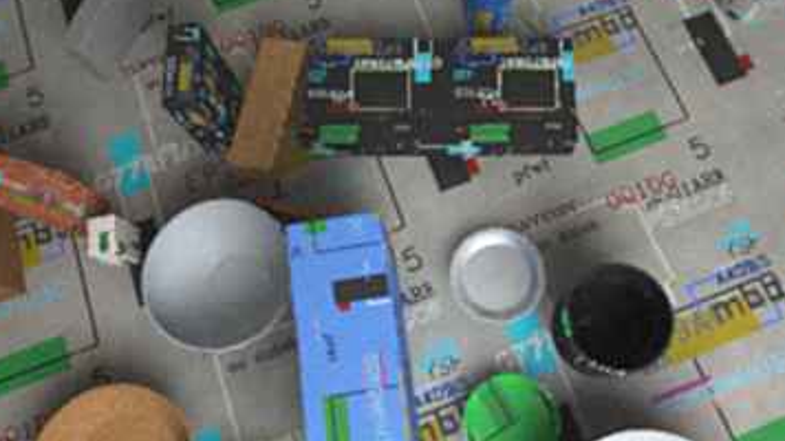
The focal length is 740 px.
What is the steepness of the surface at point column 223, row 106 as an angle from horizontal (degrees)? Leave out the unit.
90
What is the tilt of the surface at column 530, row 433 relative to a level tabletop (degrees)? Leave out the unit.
0
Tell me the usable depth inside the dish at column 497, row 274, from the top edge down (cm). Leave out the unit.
1.0
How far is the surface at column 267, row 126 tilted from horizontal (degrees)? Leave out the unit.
1
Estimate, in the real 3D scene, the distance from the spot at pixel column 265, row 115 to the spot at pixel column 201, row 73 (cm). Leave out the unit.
7.7
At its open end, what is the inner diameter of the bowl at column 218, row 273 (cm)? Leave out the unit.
11.8
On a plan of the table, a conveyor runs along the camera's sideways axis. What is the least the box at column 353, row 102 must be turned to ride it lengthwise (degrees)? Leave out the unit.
1
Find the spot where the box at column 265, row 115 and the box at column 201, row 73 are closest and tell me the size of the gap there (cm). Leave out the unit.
0.7
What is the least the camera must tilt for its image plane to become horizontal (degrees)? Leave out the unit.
15
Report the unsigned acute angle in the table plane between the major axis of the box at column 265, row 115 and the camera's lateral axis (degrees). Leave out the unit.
78
